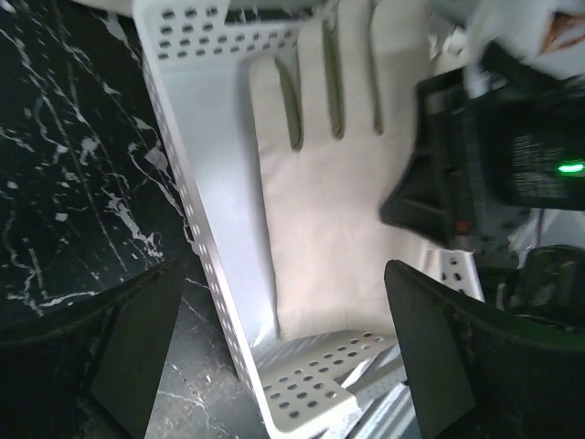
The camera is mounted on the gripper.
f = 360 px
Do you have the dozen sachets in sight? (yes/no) no
storage basket visible? (yes/no) yes
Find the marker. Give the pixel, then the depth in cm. I can't tell, because I don't see any marker.
